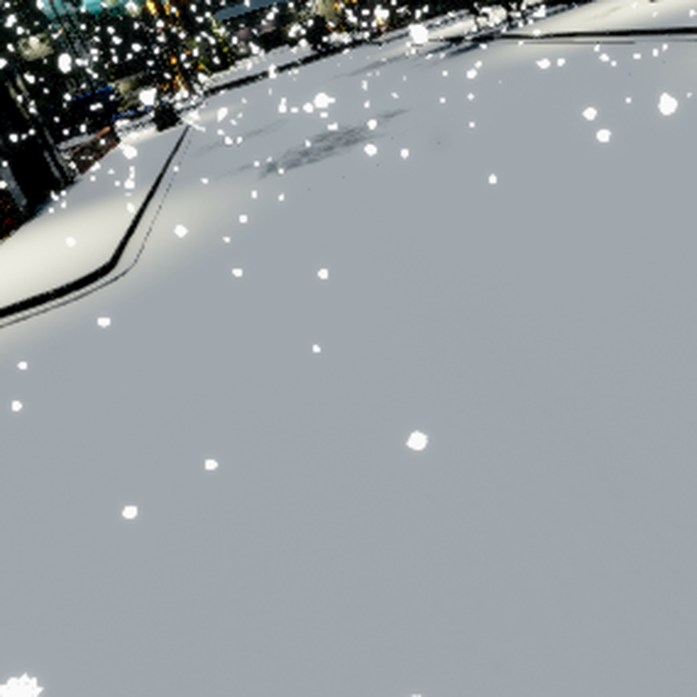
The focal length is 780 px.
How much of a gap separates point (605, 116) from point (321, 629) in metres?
13.2

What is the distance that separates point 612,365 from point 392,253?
223 inches

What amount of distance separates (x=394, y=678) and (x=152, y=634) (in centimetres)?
199

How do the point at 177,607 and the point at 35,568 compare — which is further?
the point at 35,568

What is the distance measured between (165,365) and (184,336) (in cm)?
96

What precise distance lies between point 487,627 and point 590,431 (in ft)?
6.39

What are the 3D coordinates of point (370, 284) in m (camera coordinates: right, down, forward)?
(0.36, -0.83, 10.66)

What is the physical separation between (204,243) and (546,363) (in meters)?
11.2

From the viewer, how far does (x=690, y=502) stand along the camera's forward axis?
4.53 meters

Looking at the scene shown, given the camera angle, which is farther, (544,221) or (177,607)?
(544,221)

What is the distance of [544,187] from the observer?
12064mm

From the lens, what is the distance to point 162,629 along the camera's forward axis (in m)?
5.51

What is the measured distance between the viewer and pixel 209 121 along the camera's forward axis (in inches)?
1882

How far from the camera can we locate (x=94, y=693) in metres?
5.17

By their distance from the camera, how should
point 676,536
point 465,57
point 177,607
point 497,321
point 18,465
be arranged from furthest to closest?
point 465,57 > point 18,465 > point 497,321 > point 177,607 > point 676,536

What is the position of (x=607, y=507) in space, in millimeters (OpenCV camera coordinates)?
(1675, 1029, 4797)

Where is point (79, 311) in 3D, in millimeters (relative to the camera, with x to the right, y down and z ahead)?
(-4641, -604, 14974)

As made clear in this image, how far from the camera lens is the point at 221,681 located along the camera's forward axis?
479 centimetres

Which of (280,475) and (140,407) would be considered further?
(140,407)

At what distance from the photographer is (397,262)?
36.5 ft

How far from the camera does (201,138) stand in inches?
1540

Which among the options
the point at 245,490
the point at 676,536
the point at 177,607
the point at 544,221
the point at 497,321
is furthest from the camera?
the point at 544,221

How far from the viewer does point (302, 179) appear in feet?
65.2
